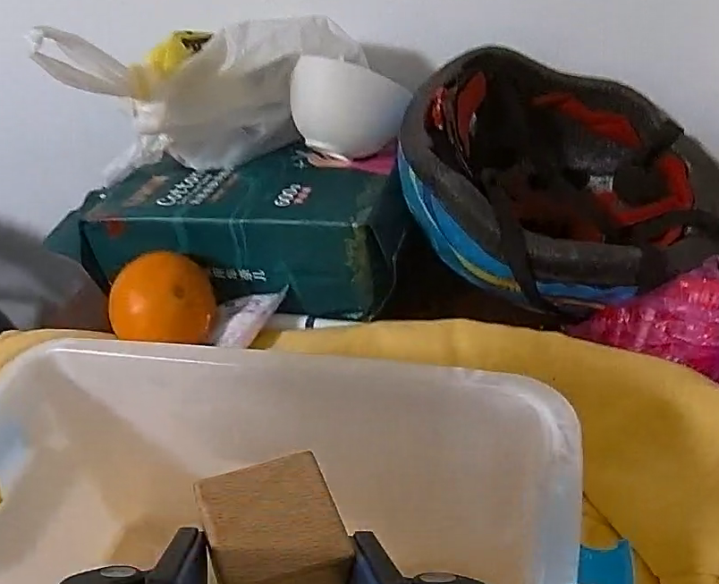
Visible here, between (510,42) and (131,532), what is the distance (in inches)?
18.37

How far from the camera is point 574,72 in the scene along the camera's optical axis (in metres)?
0.513

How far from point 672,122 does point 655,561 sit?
1.167 feet

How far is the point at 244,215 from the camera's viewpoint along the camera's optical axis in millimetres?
488

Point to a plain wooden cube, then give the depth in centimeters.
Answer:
[275,551], 11.8 centimeters

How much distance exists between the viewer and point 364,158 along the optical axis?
0.532 metres

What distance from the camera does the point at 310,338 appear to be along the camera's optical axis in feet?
1.526

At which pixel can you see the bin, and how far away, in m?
[544,416], 0.239 m

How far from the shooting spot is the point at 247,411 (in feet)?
0.977

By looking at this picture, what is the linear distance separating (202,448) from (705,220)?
14.73 inches

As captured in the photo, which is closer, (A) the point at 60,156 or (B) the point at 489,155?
(B) the point at 489,155

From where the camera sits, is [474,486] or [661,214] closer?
[474,486]

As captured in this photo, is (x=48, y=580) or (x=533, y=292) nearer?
(x=48, y=580)

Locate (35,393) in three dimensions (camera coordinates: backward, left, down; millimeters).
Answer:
(-305, 163, 48)

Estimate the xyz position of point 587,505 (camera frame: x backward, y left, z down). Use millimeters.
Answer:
(-326, -124, 109)

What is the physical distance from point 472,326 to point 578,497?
0.702 feet

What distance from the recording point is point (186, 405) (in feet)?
1.005

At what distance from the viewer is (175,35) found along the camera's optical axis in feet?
1.563

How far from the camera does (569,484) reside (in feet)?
0.700
